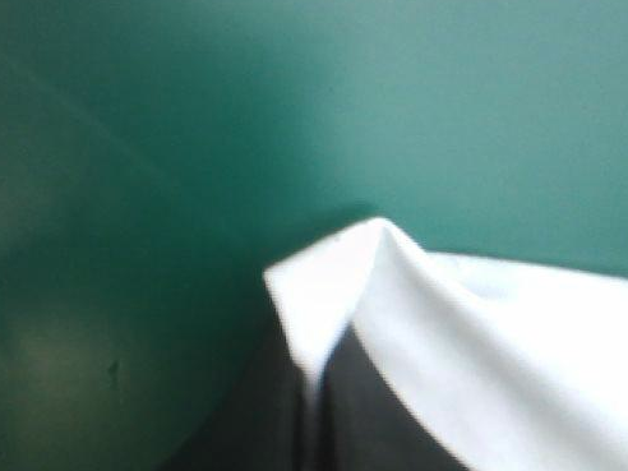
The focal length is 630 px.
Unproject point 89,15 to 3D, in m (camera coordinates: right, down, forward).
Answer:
(-0.039, -0.038, 0.108)

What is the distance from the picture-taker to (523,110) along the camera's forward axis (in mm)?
120

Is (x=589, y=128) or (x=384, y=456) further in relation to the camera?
(x=589, y=128)

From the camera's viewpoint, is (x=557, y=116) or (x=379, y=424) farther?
(x=557, y=116)

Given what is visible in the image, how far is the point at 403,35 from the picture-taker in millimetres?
114

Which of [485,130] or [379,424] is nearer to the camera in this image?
[379,424]

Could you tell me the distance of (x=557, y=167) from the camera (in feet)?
0.405

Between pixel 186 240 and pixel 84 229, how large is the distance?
1.9 cm

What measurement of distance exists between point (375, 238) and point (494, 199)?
2.5cm

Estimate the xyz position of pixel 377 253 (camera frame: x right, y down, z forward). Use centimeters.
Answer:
(1.2, 0.3, 12.3)

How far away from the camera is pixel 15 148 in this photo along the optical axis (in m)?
0.113

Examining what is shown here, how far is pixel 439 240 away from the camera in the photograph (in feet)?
0.411

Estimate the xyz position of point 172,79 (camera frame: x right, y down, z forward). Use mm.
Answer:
(-25, -28, 112)

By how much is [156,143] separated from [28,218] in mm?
27

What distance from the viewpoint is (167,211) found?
0.389ft

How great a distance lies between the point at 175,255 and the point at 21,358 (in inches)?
1.41

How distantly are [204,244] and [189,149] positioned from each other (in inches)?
0.72

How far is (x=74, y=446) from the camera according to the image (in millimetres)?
129

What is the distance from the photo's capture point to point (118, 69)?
11.1 centimetres

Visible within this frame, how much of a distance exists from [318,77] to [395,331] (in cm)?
5.1

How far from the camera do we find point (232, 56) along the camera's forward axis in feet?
0.368
